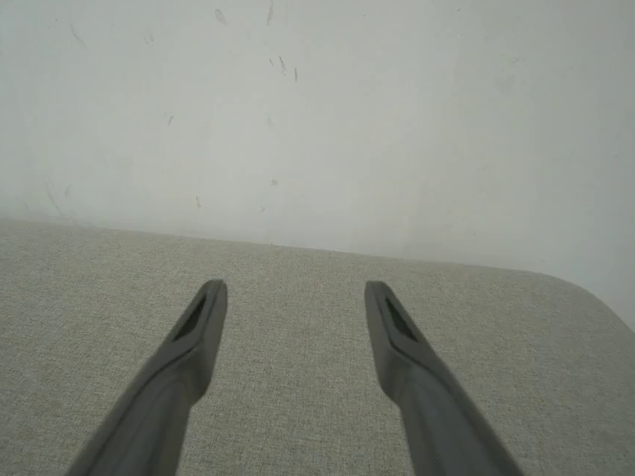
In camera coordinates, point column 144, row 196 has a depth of 587 millimeters.
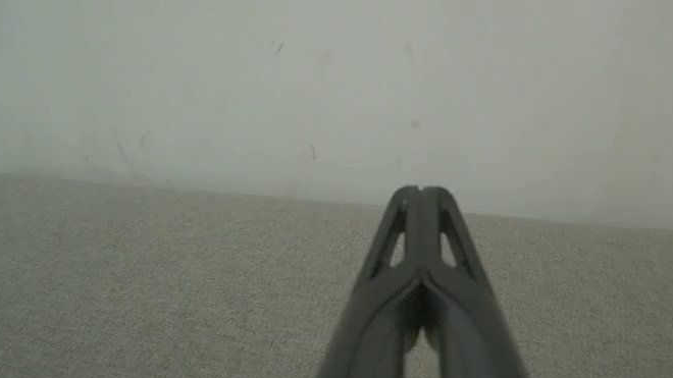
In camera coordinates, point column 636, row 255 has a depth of 390 millimeters.
